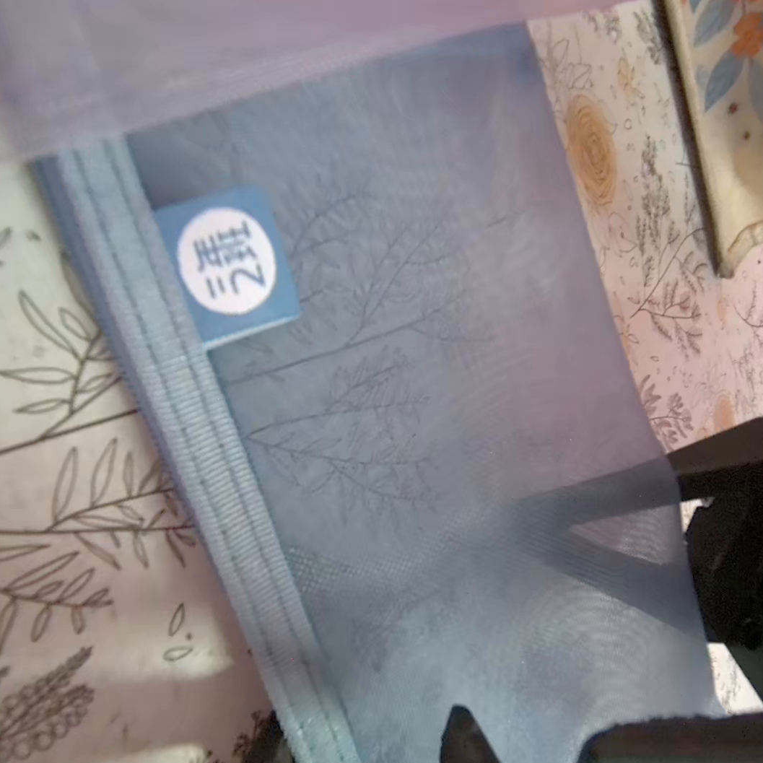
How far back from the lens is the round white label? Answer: 3.4 in
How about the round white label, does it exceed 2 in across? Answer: No
